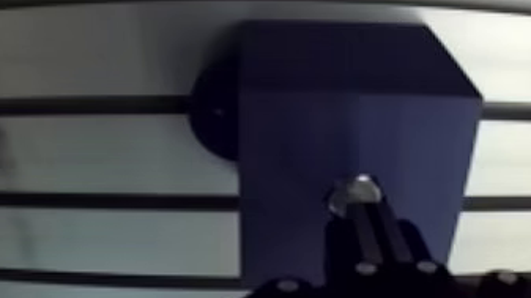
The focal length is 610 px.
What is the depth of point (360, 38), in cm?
21.6
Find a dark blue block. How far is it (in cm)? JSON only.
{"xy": [358, 95], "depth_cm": 17.6}
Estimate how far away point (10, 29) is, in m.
0.235
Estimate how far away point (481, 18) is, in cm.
23.2
